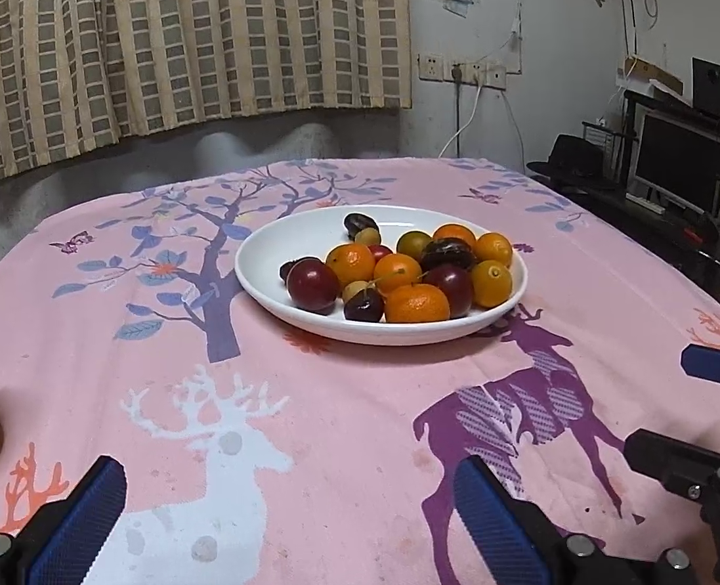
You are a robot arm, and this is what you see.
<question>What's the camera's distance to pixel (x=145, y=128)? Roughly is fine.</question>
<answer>roughly 804mm</answer>
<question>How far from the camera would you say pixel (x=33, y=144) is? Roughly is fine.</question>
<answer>roughly 715mm</answer>
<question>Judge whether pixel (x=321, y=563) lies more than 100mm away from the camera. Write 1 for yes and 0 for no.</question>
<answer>1</answer>
